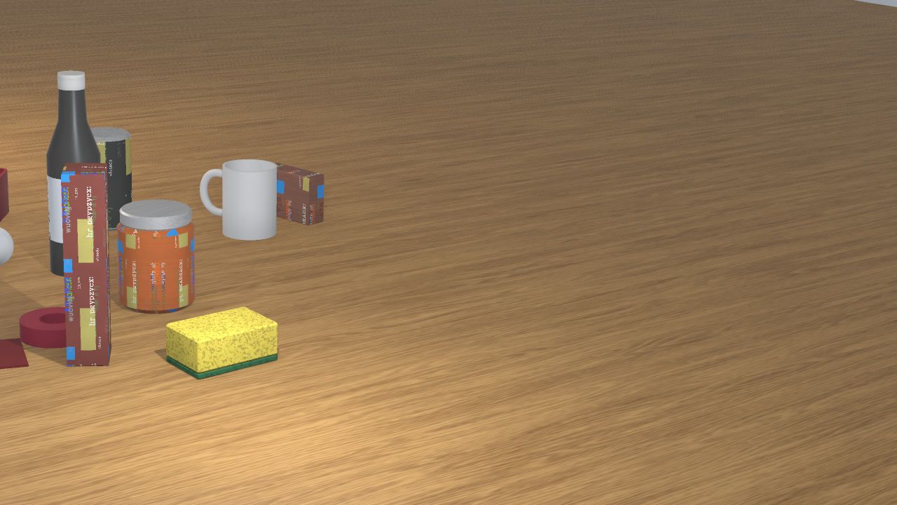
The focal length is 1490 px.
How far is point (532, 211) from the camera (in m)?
2.07
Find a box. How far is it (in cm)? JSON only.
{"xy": [86, 264], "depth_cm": 142.0}
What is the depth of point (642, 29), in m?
3.81
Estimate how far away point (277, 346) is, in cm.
148.4
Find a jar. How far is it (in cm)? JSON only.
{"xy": [155, 256], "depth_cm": 157.8}
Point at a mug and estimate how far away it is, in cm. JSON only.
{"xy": [245, 198], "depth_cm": 186.3}
